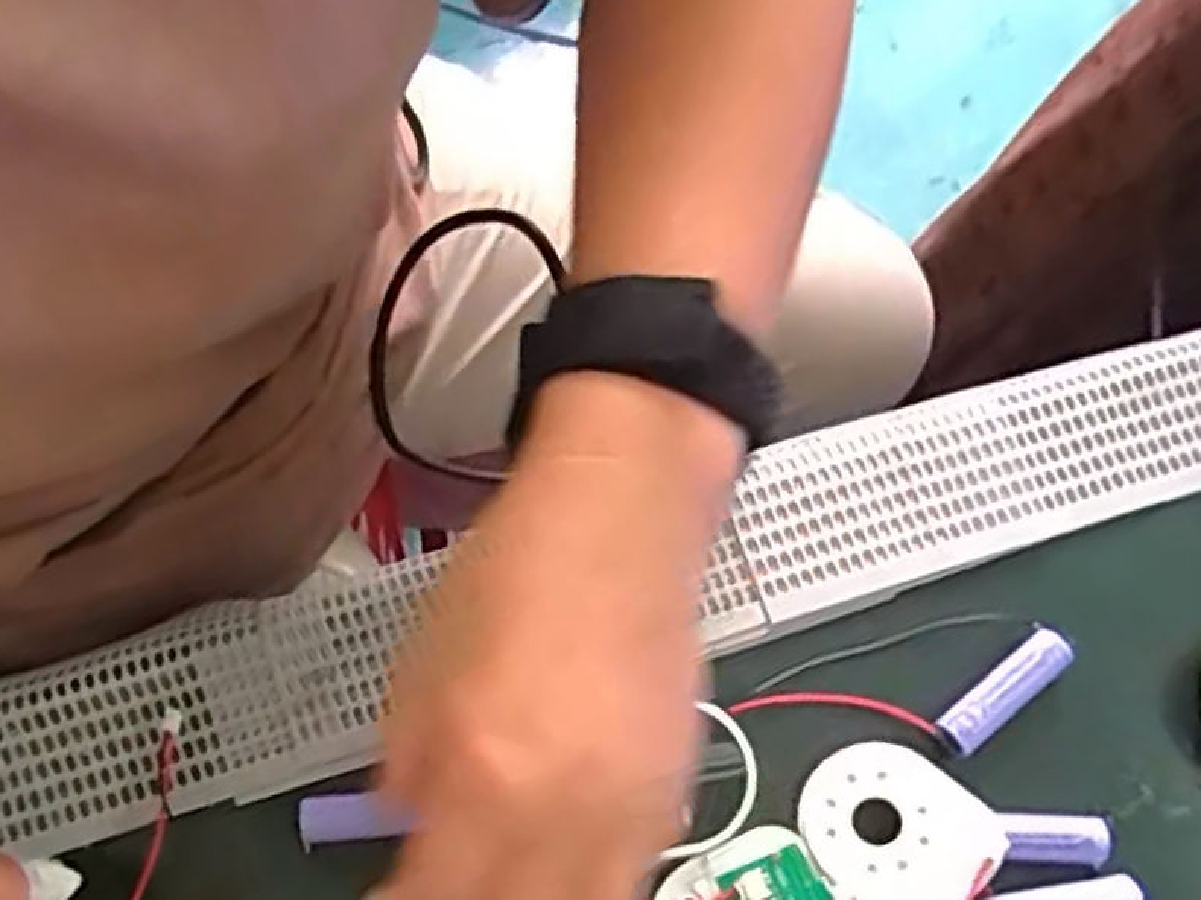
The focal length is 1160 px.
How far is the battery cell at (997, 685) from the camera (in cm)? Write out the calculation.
Edges: (947, 744), (1064, 637)
Physical size ≈ 5.1 cm
Size in the image = √((1064 − 947)² + (744 − 637)²) = 159 px
Distance = focal length × physical size ÷ size in the image = 1160 × 5.1 ÷ 159 = 37.2 cm
